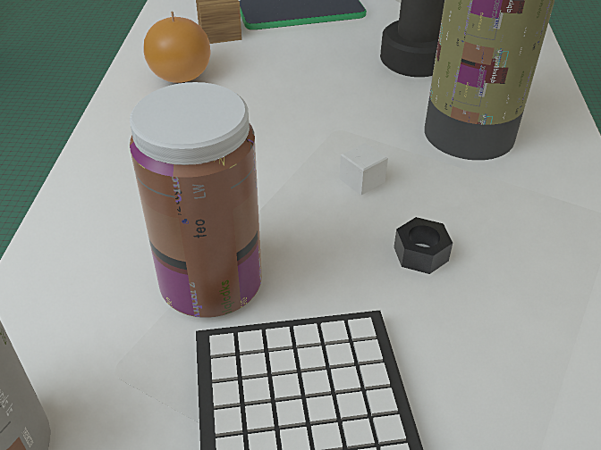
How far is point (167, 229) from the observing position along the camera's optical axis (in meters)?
0.41

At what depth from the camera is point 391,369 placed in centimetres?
42.5

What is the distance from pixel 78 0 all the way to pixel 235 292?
2302mm

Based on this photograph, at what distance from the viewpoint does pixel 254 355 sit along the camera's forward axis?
1.404 feet

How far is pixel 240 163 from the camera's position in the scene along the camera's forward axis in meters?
0.39

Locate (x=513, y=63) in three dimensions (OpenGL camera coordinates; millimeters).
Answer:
(178, 135, -546)

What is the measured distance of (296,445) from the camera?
15.02 inches

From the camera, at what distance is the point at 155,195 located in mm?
396

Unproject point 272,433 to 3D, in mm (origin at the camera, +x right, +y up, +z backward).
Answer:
(-17, -124, -387)

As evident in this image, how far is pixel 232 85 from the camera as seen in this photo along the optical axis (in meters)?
0.71

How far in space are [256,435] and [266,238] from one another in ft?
0.61

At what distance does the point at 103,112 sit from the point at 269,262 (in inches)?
10.95

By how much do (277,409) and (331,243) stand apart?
0.17 metres

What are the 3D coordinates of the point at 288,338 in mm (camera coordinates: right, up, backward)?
(-8, -76, -438)

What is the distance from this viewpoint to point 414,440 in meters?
0.39

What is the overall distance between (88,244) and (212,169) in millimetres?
195

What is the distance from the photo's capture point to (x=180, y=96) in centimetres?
40.5
